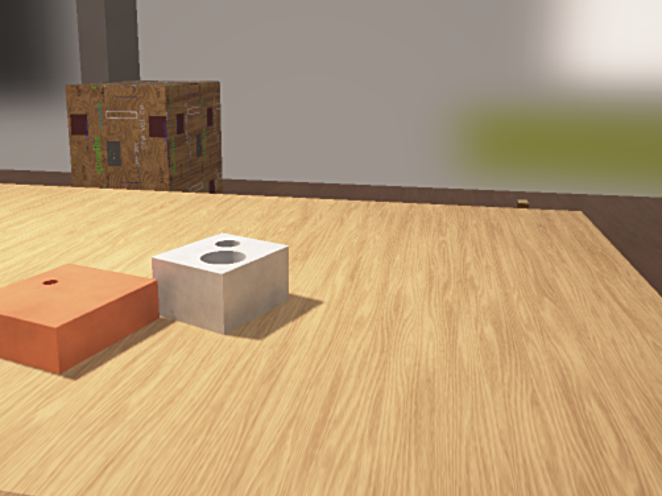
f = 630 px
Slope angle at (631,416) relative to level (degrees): 0
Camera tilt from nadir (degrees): 73
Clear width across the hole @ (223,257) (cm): 4.4
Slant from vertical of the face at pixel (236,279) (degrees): 0
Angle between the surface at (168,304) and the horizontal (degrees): 90
